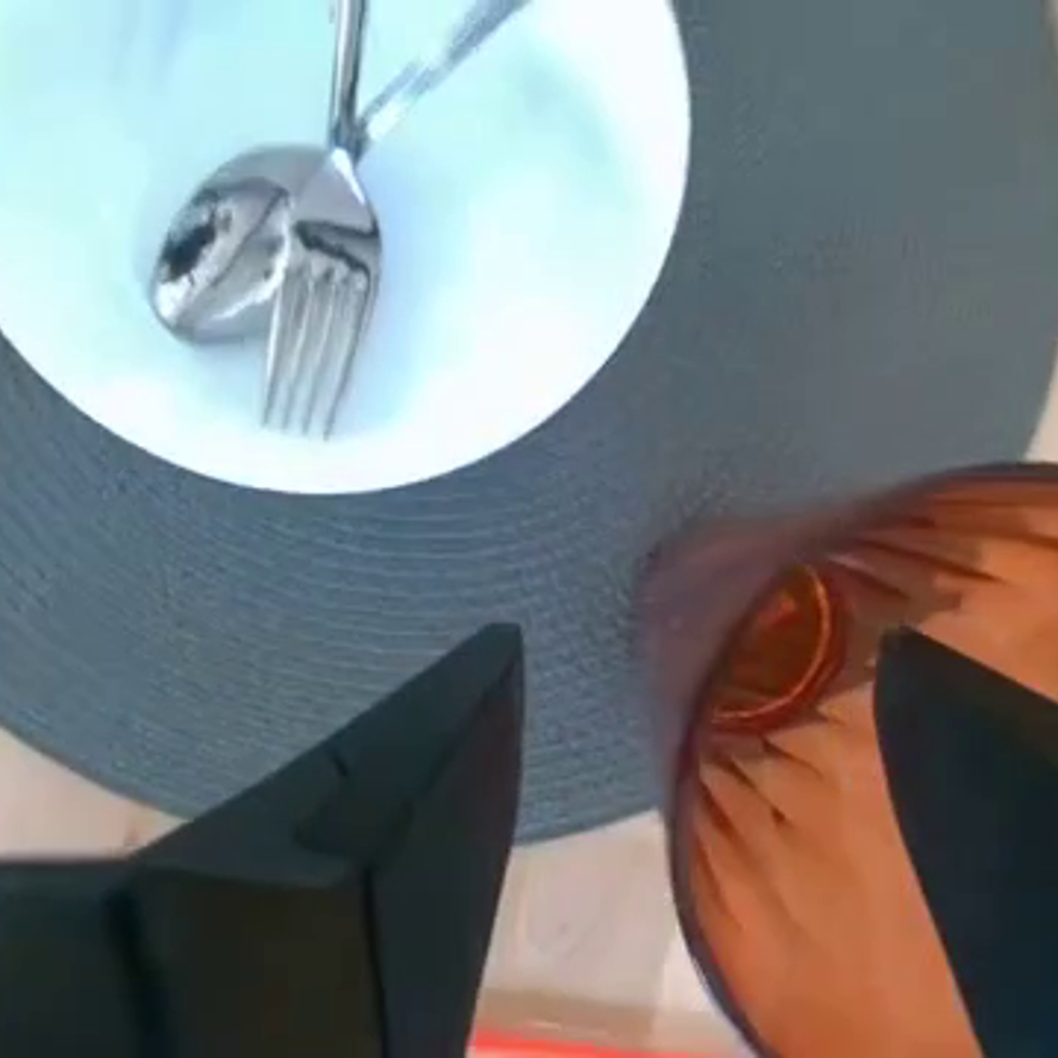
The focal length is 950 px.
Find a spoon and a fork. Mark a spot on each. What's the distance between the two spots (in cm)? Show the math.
Spoon: at (230, 242), depth ~ 24.2 cm
Fork: at (312, 280), depth ~ 25.5 cm
Offset across the image ~ 1.9 cm
Depth offset = 25.5 - 24.2 = 1.3 cm
Straight-line distance = sqrt(offset across the image**2 + depth offset**2) = sqrt(1.9**2 + 1.3**2) = 2.3 cm
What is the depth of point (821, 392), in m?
0.275
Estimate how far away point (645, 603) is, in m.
0.269
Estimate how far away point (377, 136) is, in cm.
26.0
